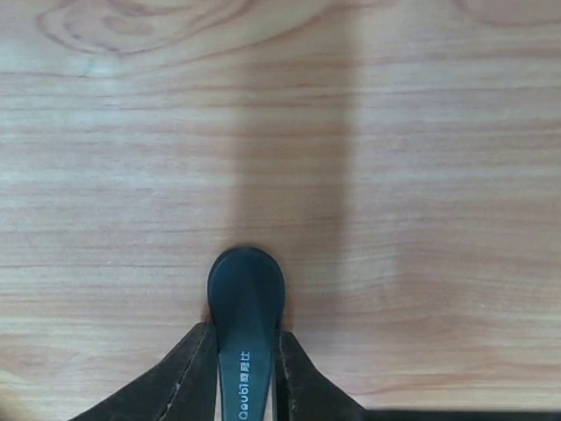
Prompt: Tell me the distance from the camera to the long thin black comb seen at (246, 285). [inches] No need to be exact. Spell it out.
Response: Five inches.

